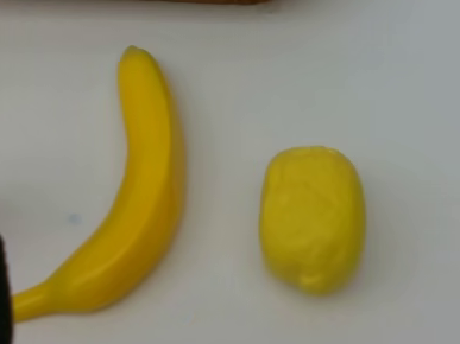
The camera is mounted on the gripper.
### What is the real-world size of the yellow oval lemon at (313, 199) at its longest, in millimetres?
78 millimetres

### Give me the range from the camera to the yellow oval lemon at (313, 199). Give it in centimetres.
37.4 centimetres

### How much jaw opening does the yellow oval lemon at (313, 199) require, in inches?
2.1 inches

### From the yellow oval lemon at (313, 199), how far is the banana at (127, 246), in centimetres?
10.3 centimetres

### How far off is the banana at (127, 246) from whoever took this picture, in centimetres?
38.5 centimetres

